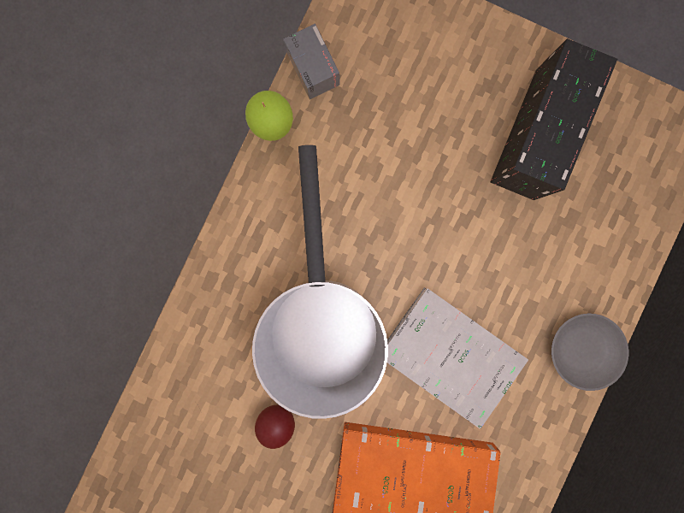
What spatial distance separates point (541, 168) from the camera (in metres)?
0.446

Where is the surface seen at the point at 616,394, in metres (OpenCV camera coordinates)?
(0.658, 0.331, 0.808)

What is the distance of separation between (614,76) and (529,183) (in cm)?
24.6

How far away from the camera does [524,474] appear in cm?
51.1

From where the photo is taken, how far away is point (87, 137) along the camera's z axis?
1.278 meters

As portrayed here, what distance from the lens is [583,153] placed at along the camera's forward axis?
0.520 m

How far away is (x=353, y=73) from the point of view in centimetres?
52.5

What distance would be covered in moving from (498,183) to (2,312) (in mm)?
1721

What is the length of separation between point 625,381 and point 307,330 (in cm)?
80.4

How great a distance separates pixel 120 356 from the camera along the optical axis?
1260 millimetres

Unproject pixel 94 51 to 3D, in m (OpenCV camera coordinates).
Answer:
(-0.942, -0.780, 1.285)

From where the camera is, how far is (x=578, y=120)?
44.7 centimetres

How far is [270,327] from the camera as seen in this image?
49.8 cm

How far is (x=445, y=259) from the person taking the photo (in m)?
0.518

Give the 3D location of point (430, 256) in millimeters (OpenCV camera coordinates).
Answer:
(136, 1, 519)

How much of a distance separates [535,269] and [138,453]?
668 mm

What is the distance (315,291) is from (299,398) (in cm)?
15.2

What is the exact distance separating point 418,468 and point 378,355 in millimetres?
179
